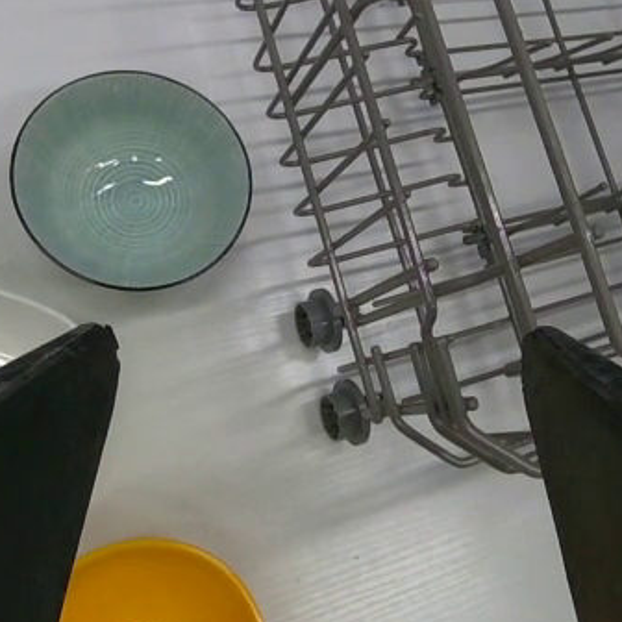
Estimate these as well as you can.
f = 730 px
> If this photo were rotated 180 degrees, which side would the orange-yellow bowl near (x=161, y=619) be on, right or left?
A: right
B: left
A
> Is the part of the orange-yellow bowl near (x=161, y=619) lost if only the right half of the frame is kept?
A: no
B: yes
B
